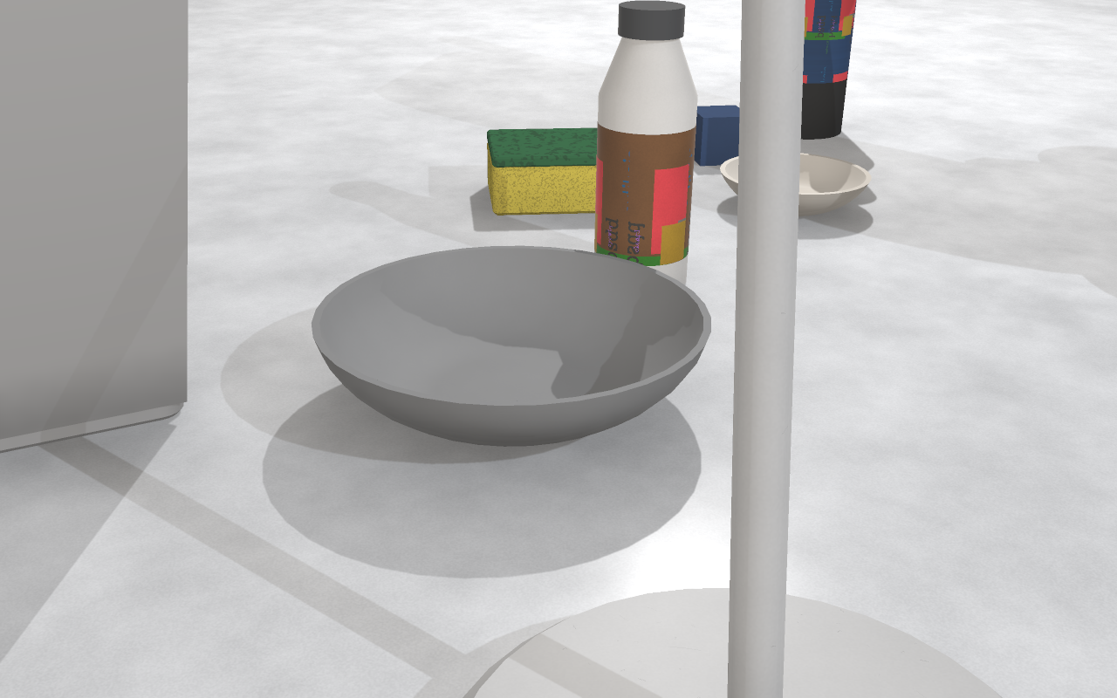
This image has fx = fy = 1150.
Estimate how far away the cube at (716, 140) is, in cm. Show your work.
True span ≈ 3.9 cm
Edge pixels: (716, 165), (717, 106)
Span in pixels = sqrt((717 - 716)^2 + (165 - 106)^2) = 59 px
Depth = focal length * true span / span in pixels = 1150 * 3.9 / 59 = 76.0 cm
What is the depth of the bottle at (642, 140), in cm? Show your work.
True span ≈ 4.5 cm
Edge pixels: (597, 138), (694, 143)
Span in pixels = sqrt((694 - 597)^2 + (143 - 138)^2) = 97 px
Depth = focal length * true span / span in pixels = 1150 * 4.5 / 97 = 53.4 cm
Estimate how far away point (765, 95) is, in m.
0.219
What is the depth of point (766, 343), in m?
0.230
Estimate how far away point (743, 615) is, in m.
0.244
